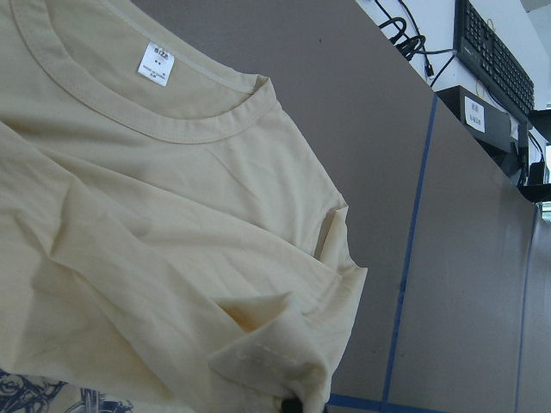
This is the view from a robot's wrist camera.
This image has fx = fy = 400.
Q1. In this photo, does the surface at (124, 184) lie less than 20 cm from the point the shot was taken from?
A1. no

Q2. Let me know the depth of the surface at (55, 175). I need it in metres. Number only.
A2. 0.227

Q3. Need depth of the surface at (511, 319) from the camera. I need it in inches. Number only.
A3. 26.8

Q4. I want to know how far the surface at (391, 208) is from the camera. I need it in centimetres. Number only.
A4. 45.8

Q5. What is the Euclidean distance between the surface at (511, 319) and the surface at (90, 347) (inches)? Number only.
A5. 27.3

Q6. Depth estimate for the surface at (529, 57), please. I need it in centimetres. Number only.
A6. 115.5

